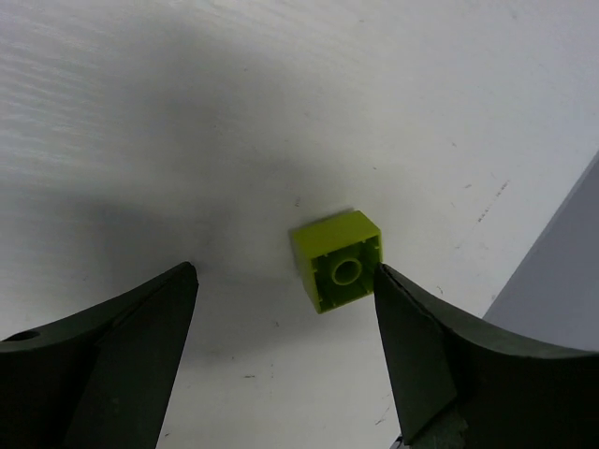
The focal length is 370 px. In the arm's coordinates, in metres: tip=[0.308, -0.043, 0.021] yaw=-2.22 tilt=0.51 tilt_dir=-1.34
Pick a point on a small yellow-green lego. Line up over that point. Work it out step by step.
Small yellow-green lego: pixel (340, 261)
Going straight down, the gripper lands at: (275, 254)
Error right in the picture ≈ 0.021 m
Error up in the picture ≈ 0.006 m
Picture right, in the arm's axes = (cos(yaw), sin(yaw)) = (cos(-2.22), sin(-2.22)) = (-0.605, -0.797)
Picture up, in the arm's axes = (-sin(yaw), cos(yaw)) = (0.797, -0.605)
Move = error right × picture right + error up × picture up = 0.021 × (-0.605, -0.797) + 0.006 × (0.797, -0.605) = (-0.008, -0.020) m
Goal = tip + move = (0.308, -0.043) + (-0.008, -0.020) = (0.300, -0.063) m
Distance to move = √((-0.008)² + (-0.020)²) = 0.022 m
Lined up before the move (within 0.02 m)? 0.022 ≥ 0.02, so no
